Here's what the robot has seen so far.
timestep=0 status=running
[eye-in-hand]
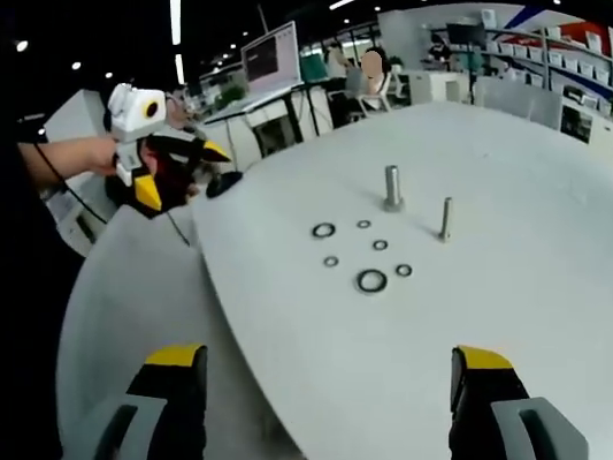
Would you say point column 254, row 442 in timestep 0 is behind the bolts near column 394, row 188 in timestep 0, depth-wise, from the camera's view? no
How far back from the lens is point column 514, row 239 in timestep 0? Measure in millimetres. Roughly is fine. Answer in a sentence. I'd estimate 235 millimeters.
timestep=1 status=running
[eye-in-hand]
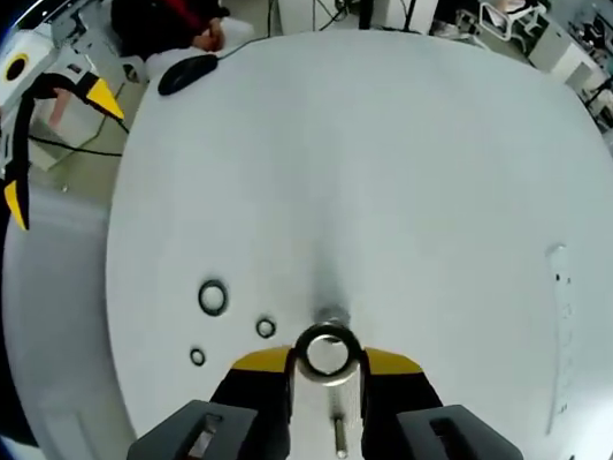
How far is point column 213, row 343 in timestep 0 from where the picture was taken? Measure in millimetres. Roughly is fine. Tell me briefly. 246 millimeters.
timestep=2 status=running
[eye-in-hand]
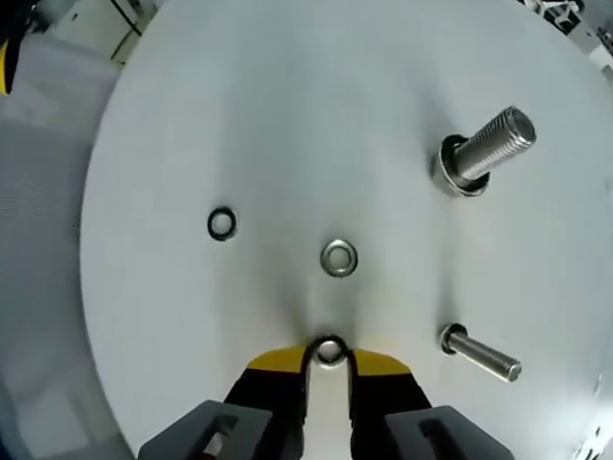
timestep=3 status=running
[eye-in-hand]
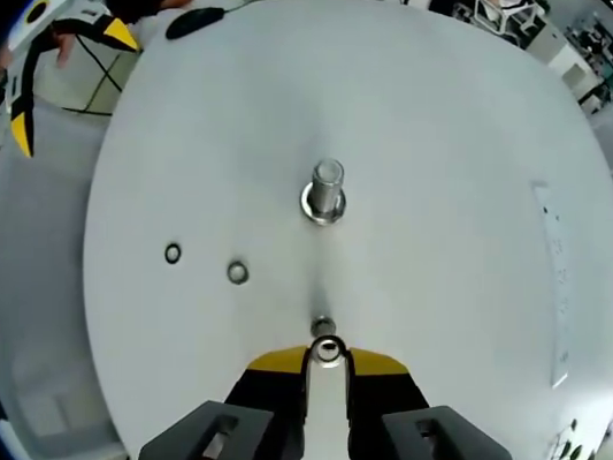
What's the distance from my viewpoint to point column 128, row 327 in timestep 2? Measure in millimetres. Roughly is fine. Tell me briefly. 127 millimeters, roughly.
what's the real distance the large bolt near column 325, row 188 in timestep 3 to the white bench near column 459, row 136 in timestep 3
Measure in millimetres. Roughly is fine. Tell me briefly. Roughly 204 millimeters.
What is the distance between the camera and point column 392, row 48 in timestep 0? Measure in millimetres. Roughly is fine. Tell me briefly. 3176 millimeters from the camera.
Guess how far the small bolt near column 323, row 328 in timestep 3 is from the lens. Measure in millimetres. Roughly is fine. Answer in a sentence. I'd say 179 millimeters.
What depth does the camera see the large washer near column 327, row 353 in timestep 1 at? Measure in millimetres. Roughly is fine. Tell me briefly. Somewhere near 195 millimeters.
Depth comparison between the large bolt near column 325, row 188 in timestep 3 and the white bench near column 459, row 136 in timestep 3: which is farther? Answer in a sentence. The white bench is the farther one.
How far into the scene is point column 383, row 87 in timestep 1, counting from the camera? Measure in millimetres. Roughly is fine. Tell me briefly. Around 280 millimeters.
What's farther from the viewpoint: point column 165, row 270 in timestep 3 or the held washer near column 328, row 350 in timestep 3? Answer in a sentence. Point column 165, row 270 in timestep 3 is further.
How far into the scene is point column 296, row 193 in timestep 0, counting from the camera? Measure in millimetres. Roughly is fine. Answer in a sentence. It's about 462 millimeters away.
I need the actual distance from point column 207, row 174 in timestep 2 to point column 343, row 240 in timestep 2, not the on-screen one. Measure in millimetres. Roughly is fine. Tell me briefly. ~89 millimeters
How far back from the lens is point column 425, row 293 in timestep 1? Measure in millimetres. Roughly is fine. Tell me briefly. Around 202 millimeters.
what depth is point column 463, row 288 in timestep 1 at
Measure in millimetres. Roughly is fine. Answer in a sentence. It's roughly 199 millimeters from the lens.
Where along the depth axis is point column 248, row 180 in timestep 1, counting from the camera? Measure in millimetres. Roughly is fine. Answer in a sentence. Its depth is about 250 millimeters.
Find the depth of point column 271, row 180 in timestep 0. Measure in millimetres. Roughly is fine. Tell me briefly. Somewhere near 546 millimeters.
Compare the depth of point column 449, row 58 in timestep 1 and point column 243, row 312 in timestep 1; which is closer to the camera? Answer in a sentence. Point column 243, row 312 in timestep 1 is in front.
